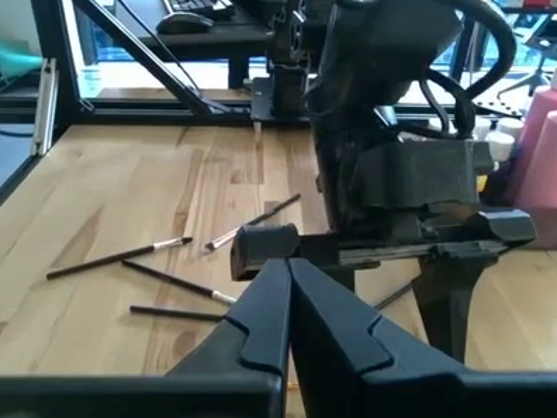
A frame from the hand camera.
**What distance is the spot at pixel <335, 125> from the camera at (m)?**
0.286 m

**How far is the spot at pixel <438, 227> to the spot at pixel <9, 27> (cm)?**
360.7 cm

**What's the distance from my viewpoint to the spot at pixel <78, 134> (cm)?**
69.1 cm

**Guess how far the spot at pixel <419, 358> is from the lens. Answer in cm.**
6.4 cm

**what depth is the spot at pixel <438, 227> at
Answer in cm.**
28.6 cm

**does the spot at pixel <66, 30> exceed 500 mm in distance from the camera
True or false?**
True

